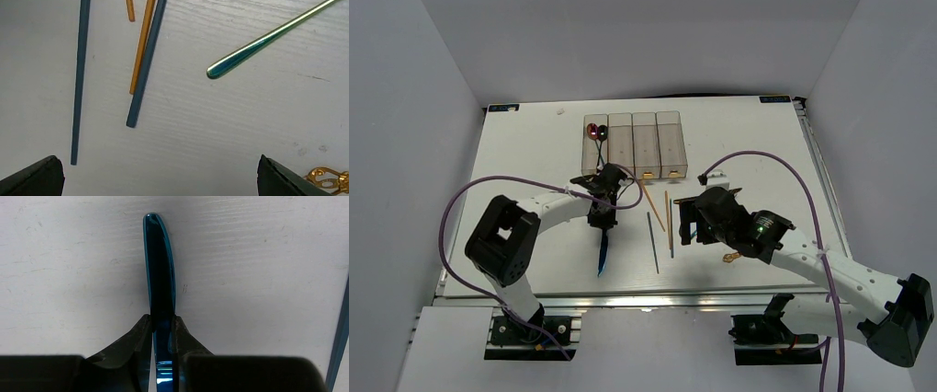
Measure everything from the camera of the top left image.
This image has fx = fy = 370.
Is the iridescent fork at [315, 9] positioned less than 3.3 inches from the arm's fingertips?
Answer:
No
